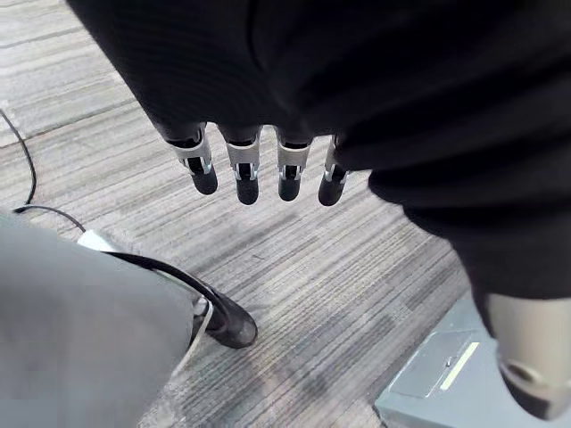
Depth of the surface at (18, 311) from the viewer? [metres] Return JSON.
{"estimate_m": 0.096}

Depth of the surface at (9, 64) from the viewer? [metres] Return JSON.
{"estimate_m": 0.568}

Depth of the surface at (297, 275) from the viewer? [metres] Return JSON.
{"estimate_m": 0.532}

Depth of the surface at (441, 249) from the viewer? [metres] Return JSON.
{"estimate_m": 0.618}

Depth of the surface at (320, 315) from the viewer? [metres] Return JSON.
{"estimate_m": 0.512}

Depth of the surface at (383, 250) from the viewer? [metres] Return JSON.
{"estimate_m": 0.587}

